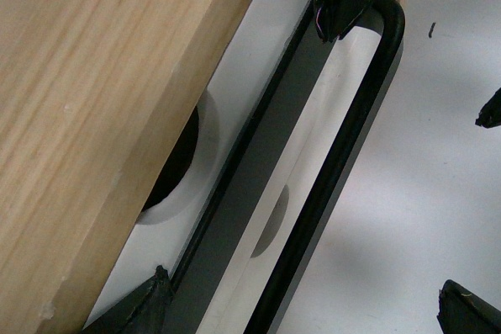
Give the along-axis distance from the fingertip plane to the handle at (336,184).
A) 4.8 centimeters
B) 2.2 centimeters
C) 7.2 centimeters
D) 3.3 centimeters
B)
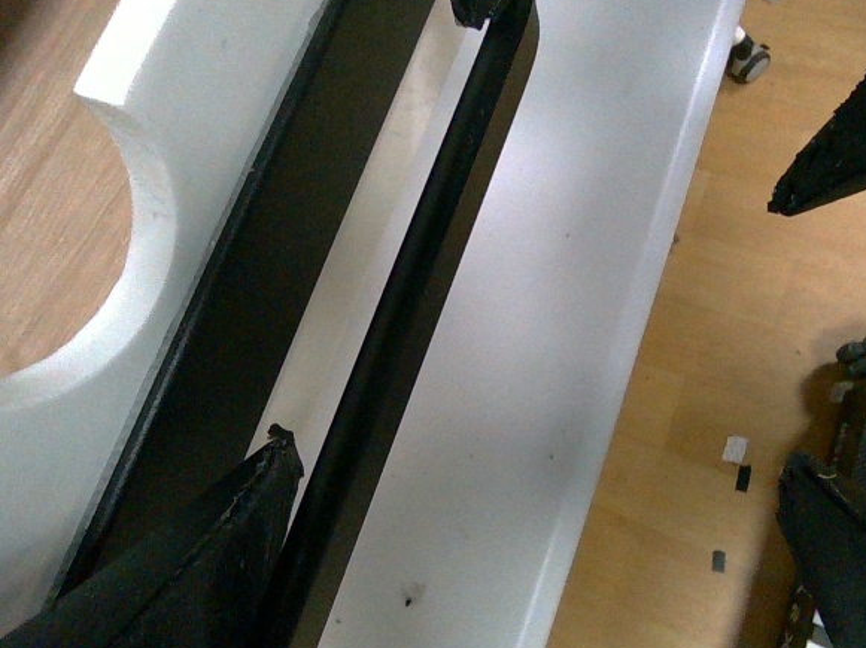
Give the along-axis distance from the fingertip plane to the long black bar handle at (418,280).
1.3 centimeters
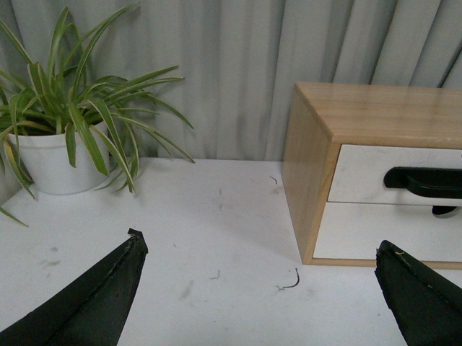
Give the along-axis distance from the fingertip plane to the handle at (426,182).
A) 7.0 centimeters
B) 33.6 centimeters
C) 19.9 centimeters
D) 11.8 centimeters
C)
